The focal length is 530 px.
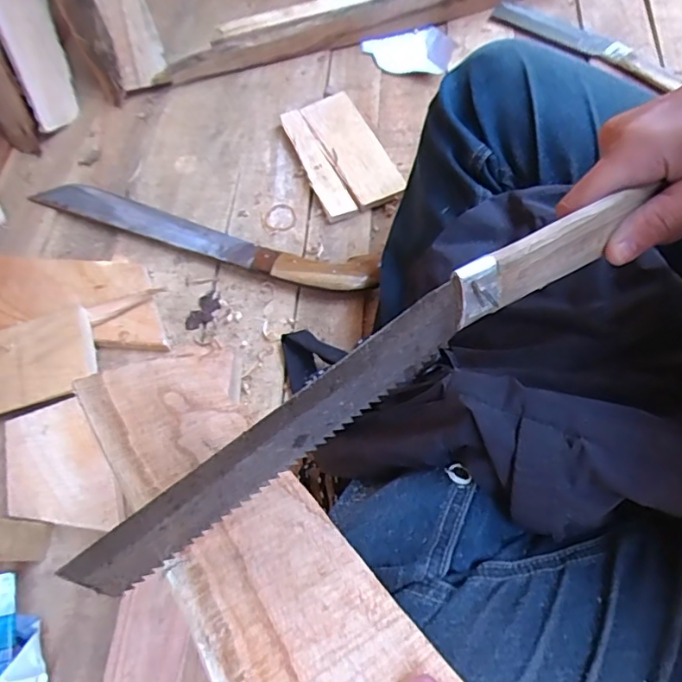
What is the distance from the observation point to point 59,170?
2.194 feet

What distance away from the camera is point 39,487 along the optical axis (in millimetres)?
467

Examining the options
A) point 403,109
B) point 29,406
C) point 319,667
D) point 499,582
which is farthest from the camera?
point 403,109

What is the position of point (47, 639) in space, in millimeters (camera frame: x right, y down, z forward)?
(-235, 239, 424)

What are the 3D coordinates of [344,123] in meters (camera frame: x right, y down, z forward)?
(0.005, -0.272, 0.661)

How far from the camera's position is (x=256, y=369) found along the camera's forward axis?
0.524 metres

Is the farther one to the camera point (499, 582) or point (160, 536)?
point (499, 582)

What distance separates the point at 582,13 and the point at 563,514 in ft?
2.542

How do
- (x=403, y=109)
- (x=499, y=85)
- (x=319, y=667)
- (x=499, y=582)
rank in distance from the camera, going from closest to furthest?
(x=319, y=667), (x=499, y=582), (x=499, y=85), (x=403, y=109)

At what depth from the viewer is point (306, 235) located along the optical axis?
592mm

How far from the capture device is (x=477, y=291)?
221mm

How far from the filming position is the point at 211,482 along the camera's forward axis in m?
0.208

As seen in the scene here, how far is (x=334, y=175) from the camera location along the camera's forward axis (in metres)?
0.621

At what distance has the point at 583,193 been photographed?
25.1 centimetres

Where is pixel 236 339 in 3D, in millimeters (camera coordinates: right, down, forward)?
(-107, -1, 542)

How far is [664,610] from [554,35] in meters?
0.759

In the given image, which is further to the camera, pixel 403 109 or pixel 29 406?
pixel 403 109

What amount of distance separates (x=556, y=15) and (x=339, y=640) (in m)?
0.854

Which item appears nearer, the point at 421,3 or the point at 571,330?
the point at 571,330

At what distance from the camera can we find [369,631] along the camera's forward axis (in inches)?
8.35

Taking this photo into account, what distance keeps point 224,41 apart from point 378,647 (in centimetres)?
74.8

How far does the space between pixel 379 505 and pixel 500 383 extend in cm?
8.8

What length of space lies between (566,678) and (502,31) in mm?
804
